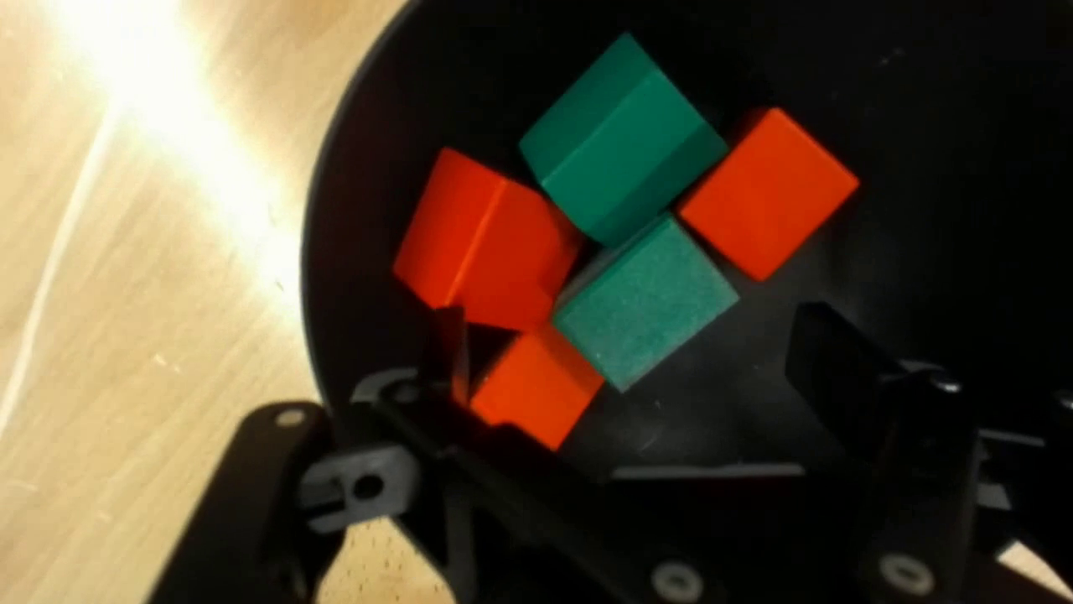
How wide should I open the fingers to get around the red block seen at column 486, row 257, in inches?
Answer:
Around 1.7 inches
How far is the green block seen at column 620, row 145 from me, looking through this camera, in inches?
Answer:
Around 5.5 inches
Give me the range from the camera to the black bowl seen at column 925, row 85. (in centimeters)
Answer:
Around 13.5 centimeters
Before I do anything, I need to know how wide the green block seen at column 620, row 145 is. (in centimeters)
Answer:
Around 3.6 centimeters
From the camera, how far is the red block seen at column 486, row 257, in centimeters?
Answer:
Around 14.6 centimeters
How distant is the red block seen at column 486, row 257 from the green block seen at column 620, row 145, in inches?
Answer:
Around 1.6 inches
